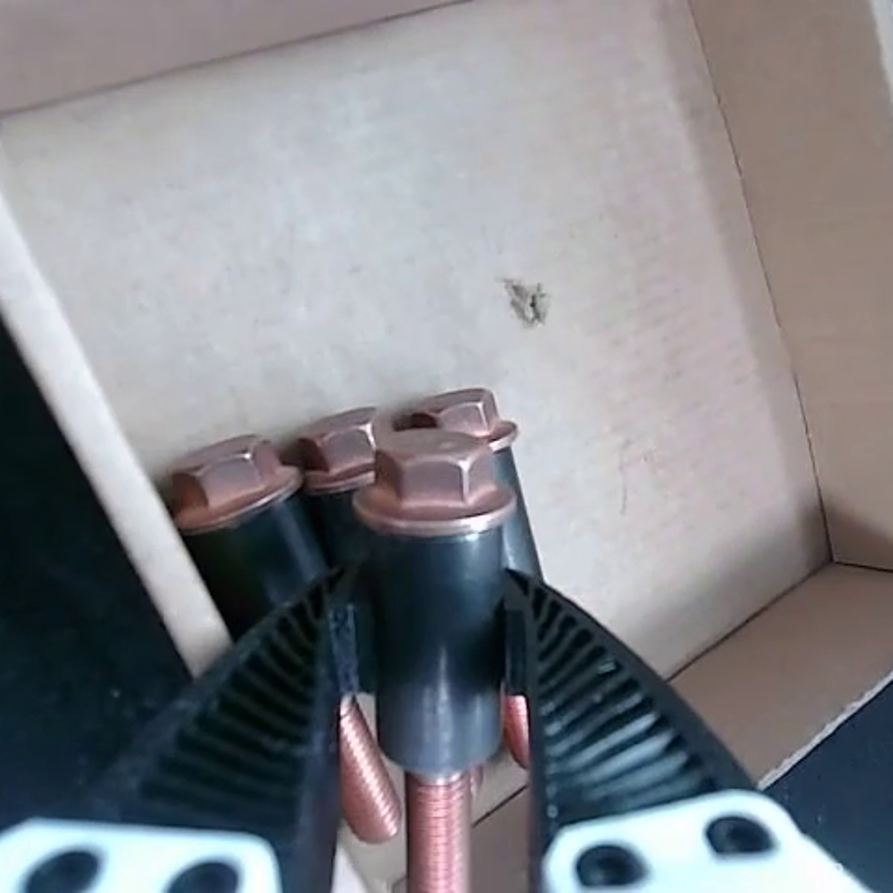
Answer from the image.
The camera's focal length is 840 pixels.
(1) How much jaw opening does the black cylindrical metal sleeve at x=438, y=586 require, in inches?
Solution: 0.7
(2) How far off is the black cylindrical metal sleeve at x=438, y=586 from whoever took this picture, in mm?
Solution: 110
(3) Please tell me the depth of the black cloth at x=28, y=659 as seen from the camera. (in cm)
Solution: 14.0
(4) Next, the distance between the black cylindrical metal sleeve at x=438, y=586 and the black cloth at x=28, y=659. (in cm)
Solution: 7.7
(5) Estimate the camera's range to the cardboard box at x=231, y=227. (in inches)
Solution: 5.8
